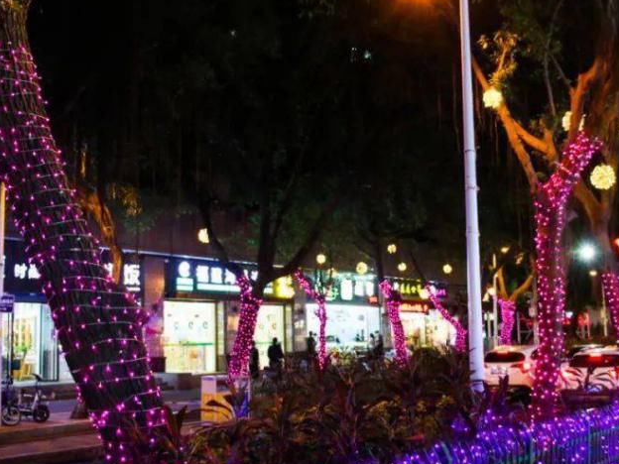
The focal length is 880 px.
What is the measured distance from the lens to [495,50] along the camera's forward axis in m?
15.9

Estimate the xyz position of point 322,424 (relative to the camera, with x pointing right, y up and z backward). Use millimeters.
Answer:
(112, -1601, -7334)

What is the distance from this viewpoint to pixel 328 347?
39.2 m

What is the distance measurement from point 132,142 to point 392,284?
21899 mm

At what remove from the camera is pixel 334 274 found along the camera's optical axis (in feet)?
127

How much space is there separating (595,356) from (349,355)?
6462 mm

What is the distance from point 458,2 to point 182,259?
19.5m

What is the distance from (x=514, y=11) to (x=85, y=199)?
10.1m

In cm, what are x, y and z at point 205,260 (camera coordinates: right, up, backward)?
(-388, -106, -3343)

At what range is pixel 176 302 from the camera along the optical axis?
3276 cm

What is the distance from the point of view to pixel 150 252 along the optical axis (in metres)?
30.7

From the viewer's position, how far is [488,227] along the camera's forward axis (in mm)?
33628

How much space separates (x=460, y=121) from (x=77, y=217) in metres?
20.8

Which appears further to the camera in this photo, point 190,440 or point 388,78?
point 388,78

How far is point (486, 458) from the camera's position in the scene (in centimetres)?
824

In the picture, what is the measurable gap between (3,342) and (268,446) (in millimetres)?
22017

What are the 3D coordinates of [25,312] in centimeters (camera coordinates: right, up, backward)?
(-875, -250, -2776)

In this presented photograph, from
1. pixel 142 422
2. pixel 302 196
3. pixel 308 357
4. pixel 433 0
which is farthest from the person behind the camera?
pixel 302 196

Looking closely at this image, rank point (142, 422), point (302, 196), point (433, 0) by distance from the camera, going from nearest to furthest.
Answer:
point (142, 422), point (433, 0), point (302, 196)

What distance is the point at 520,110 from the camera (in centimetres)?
1849

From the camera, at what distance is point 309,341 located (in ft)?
108

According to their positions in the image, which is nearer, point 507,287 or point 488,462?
point 488,462

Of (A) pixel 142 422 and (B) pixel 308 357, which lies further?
(B) pixel 308 357
